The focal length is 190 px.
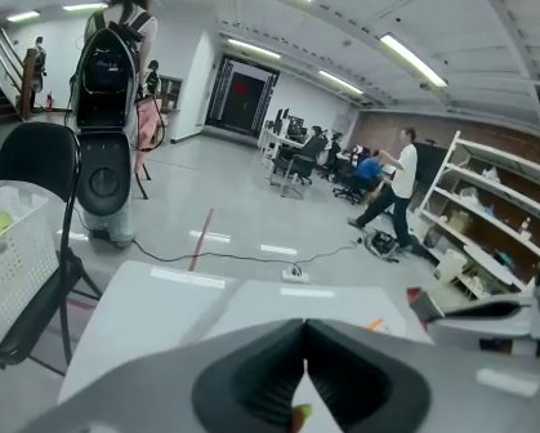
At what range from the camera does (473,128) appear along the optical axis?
2175 millimetres

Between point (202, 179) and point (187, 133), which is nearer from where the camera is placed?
point (202, 179)

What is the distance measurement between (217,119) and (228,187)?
4.03 m

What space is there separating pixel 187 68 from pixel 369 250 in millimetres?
4355

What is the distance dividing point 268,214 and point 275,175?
5.667ft

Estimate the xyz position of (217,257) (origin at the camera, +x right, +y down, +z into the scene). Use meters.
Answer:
(-0.365, 0.275, 1.317)

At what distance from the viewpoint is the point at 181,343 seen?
1.250 ft

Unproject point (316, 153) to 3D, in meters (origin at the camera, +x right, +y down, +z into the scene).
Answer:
(0.654, -0.914, 2.693)

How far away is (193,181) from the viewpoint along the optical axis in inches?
93.24

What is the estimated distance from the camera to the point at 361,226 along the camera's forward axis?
258.3 centimetres

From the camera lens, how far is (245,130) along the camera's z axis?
5.49 meters

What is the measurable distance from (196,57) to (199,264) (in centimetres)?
406.1

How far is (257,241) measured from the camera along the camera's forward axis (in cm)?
161.0

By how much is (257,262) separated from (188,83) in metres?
3.88

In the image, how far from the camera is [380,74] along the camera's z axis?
129.20 inches

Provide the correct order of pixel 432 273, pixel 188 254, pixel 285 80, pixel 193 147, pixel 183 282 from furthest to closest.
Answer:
pixel 285 80
pixel 193 147
pixel 432 273
pixel 188 254
pixel 183 282

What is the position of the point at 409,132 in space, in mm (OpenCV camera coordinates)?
(1713, -1102, 1969)

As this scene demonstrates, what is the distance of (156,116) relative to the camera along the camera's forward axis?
1699 mm

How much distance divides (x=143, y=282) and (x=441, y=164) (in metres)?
3.96

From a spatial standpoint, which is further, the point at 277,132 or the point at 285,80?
the point at 285,80

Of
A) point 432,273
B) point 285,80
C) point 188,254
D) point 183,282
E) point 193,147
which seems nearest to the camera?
point 183,282

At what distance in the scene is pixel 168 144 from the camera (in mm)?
3550

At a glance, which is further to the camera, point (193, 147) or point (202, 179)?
point (193, 147)
